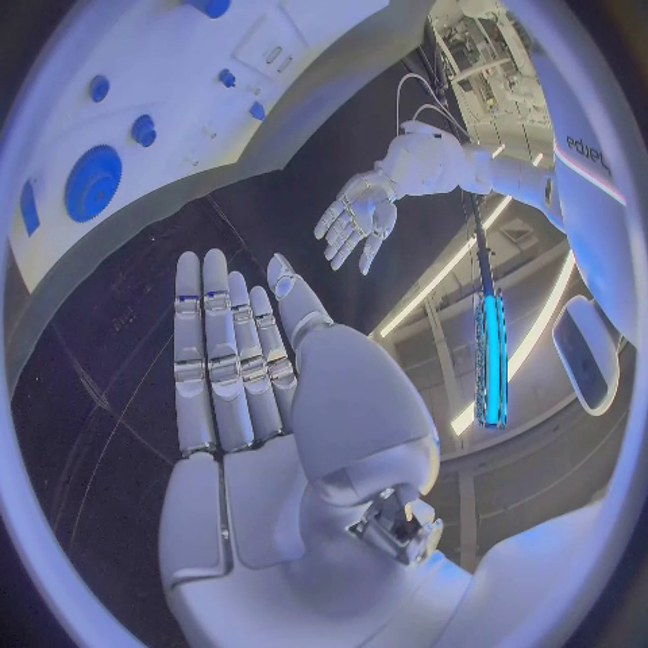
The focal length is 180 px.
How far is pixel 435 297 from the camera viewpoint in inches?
114.14

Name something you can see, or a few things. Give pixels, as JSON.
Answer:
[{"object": "board", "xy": [203, 83]}]

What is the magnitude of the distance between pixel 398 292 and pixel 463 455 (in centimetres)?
127.0

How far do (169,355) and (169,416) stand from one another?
19.2cm

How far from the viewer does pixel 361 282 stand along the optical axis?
119.0cm

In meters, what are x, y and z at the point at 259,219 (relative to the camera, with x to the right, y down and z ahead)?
(-0.304, -0.438, 0.868)

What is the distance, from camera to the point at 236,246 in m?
0.857

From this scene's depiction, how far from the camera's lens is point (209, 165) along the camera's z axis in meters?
0.244

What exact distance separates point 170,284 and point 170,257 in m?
0.091

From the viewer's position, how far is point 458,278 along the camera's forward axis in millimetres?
2614

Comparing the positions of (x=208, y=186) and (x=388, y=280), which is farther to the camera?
(x=388, y=280)

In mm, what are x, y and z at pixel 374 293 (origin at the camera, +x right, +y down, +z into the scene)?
(401, -172, 1251)

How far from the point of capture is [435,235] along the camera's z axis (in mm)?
1117

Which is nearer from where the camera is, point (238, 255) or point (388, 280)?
point (238, 255)

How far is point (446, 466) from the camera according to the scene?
118.3cm

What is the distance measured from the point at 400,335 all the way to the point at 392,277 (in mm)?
2158

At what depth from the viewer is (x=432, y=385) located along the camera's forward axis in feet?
8.203

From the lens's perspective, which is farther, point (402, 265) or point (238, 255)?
point (402, 265)
